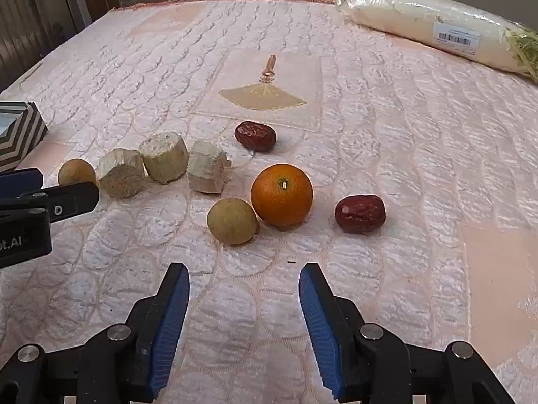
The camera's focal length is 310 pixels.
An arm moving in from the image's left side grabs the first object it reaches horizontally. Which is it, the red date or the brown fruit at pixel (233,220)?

the brown fruit

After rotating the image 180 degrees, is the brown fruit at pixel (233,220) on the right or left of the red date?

right

